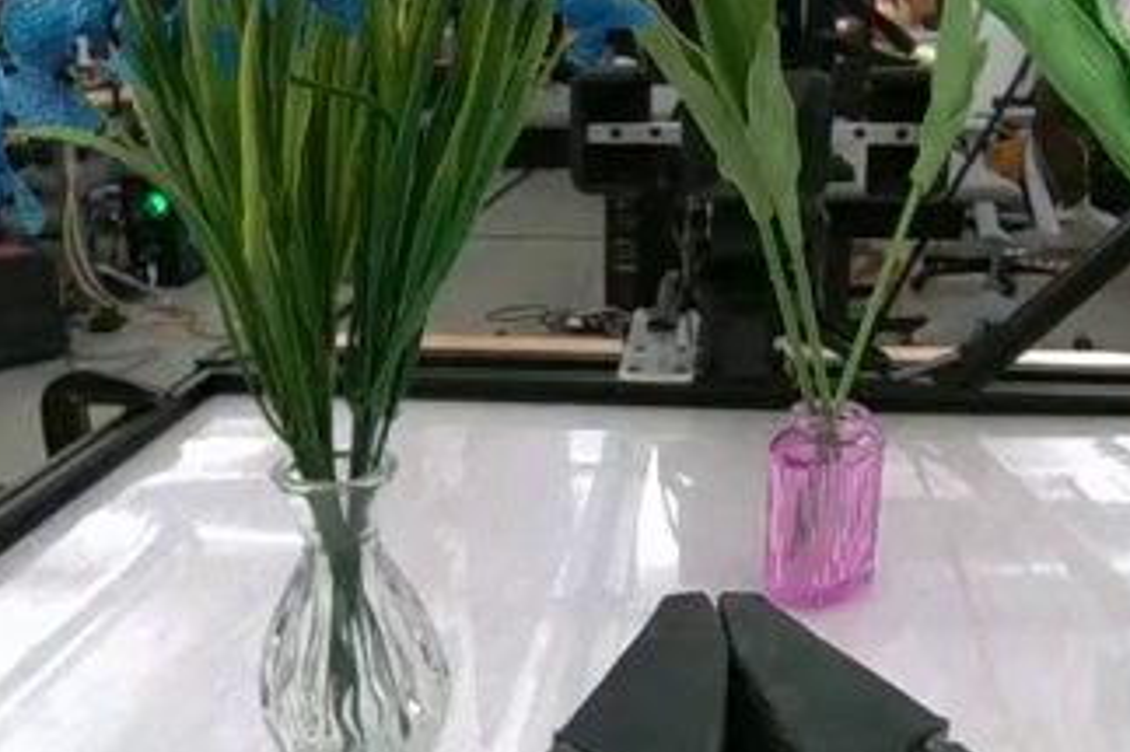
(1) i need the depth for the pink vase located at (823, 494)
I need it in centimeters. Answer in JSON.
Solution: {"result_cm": 48.8}
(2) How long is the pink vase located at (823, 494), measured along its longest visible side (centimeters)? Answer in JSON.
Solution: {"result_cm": 8.0}
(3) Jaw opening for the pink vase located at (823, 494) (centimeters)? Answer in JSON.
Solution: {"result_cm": 4.9}
